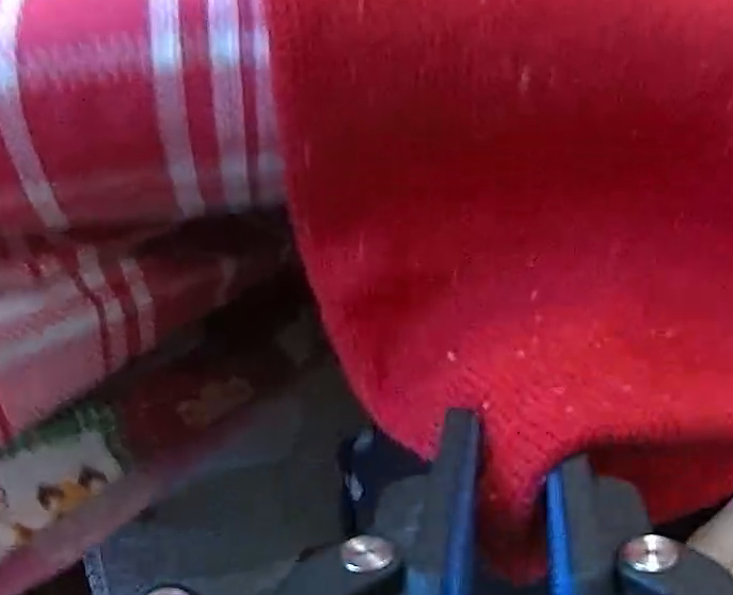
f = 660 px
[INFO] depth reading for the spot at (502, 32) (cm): 14.9
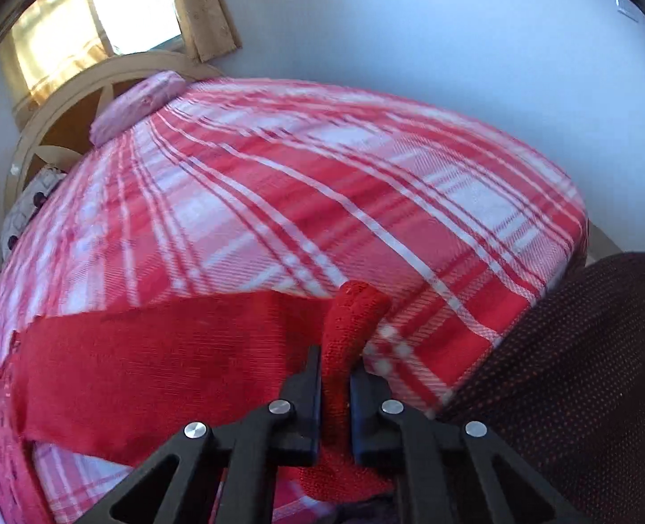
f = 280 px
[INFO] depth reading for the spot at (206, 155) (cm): 36.2
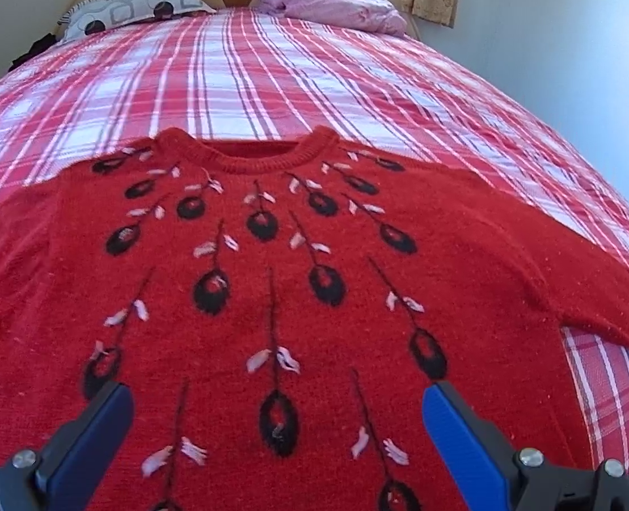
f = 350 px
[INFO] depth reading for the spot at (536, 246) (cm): 24.2
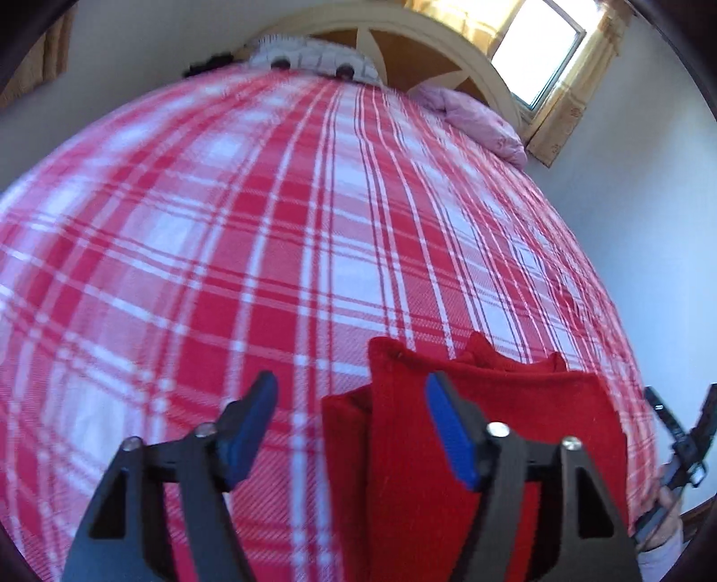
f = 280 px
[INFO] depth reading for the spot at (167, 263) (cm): 17.2
